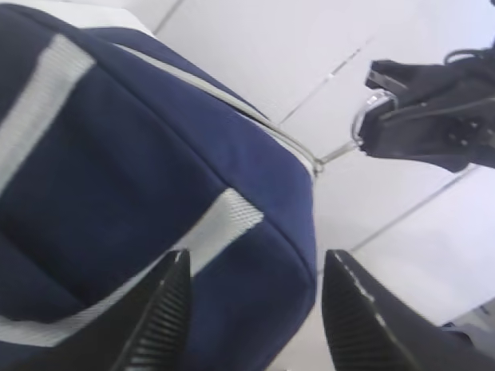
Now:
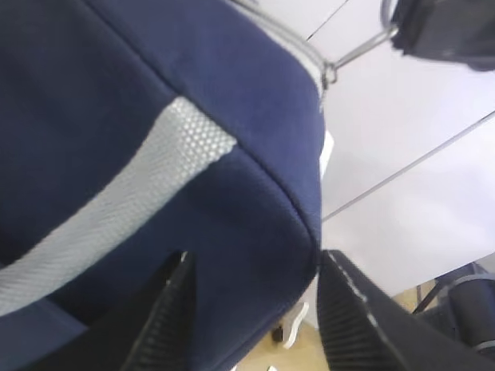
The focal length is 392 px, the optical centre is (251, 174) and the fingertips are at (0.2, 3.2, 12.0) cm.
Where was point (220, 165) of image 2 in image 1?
[253, 231]
